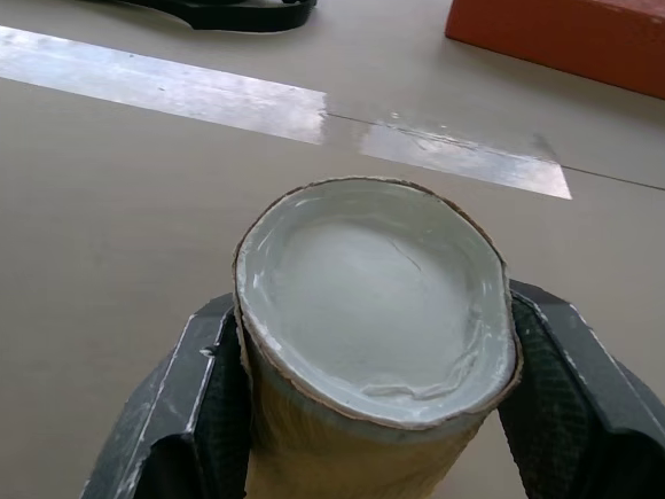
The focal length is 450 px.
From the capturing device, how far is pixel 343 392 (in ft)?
0.212

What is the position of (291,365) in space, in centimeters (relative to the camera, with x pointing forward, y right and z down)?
(6.6, -0.6, 1.7)

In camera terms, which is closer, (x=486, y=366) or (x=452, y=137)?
(x=486, y=366)

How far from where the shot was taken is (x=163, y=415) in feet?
0.195

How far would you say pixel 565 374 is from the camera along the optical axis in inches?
2.60

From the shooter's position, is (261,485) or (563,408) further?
(261,485)

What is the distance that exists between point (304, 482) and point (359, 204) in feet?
0.171

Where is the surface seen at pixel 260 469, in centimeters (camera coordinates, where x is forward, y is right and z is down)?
(8.3, -1.3, 4.1)

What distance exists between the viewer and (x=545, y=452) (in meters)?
0.070

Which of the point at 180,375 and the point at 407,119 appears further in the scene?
the point at 407,119

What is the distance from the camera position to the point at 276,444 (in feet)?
0.247

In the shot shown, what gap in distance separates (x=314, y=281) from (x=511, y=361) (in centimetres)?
3.4

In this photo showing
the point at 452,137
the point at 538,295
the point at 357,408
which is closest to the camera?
the point at 357,408

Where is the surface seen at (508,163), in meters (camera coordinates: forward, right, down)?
(0.249, 0.097, -0.047)

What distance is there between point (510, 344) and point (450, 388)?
14mm

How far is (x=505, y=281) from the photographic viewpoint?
82 millimetres

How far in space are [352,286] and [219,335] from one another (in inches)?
0.95

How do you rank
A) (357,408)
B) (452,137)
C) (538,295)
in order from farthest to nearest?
(452,137)
(538,295)
(357,408)

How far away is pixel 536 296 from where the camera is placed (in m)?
0.083

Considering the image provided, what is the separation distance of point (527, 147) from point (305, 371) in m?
0.243

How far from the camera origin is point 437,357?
0.235 ft

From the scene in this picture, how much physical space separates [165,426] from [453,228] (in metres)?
0.061

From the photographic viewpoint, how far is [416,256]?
3.38 inches
